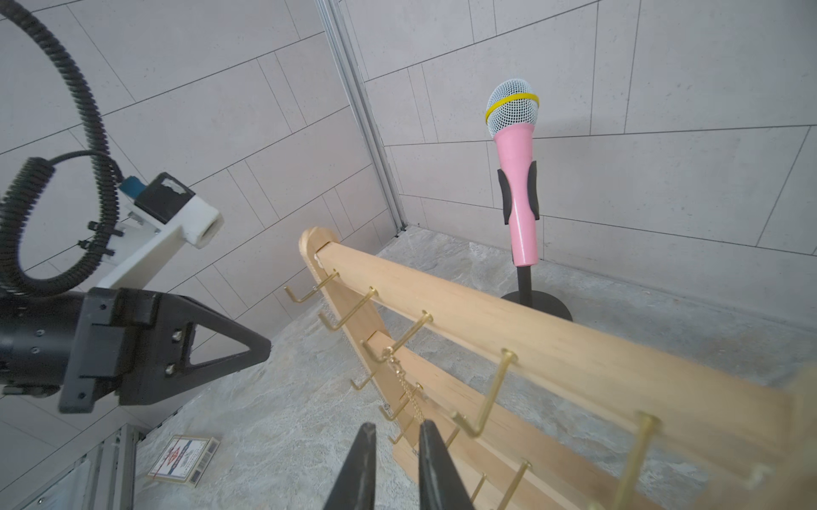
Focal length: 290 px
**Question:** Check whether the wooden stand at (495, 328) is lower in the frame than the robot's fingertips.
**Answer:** No.

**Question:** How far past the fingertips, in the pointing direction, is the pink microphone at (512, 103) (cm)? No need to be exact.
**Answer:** It's 25 cm.

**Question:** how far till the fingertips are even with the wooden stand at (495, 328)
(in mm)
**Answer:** 25 mm along the approach axis.

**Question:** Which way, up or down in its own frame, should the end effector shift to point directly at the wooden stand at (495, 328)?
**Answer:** Move up.

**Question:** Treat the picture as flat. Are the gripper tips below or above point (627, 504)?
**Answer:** The gripper tips appear above point (627, 504) in the picture.

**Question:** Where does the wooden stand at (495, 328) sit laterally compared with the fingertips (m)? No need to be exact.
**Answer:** 0.04 m right, approximately.

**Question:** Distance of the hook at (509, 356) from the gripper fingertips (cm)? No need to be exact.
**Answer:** Around 5 cm to the hook at (509, 356).

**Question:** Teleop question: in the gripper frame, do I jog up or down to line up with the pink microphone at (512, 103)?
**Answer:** Shift up.

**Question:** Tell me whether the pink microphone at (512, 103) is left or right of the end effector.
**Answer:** Right, no doubt.

